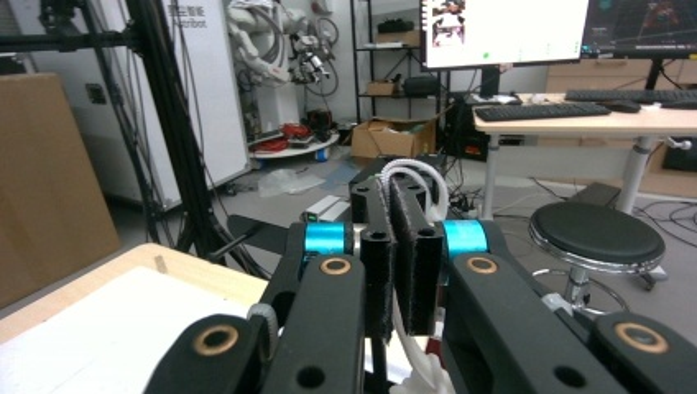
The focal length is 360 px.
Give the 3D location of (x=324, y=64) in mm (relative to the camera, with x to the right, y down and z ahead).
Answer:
(-205, -1153, 3120)

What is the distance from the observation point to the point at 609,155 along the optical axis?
5.105ft

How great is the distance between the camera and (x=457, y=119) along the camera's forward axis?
2.647 m

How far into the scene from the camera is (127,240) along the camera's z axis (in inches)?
73.74

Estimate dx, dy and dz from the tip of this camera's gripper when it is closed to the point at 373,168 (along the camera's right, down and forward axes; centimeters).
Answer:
(11.5, -14.2, 161.0)

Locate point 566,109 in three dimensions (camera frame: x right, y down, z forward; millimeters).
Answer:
(782, -314, 1273)

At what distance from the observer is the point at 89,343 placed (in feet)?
1.392

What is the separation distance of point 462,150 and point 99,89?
236.6 centimetres

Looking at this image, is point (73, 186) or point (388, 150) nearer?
point (73, 186)

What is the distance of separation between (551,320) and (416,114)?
3213mm

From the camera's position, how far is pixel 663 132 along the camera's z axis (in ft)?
3.504

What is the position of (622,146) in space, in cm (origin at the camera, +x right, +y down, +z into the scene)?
(118.9, -21.5, 153.7)

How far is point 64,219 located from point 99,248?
0.718 feet

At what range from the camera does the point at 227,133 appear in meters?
2.331

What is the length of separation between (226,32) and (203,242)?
1463mm

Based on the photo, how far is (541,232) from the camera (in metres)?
1.004

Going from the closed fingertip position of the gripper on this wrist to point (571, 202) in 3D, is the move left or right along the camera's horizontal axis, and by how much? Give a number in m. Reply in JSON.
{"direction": "right", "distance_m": 0.697}

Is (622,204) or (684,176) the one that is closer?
(622,204)

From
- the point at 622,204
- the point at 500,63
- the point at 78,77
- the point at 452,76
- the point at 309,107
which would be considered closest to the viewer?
the point at 500,63

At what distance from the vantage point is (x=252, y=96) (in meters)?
3.016

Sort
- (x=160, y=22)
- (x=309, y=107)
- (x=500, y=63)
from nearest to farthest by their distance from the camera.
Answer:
1. (x=160, y=22)
2. (x=500, y=63)
3. (x=309, y=107)

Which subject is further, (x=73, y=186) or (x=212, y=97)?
(x=212, y=97)

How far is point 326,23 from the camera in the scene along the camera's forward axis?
3149mm

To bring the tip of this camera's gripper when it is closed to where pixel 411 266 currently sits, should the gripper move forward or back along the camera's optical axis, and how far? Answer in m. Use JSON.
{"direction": "back", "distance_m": 0.031}

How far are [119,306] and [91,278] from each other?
0.138m

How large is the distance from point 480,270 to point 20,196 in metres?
1.965

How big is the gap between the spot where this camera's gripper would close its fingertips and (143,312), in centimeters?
47.7
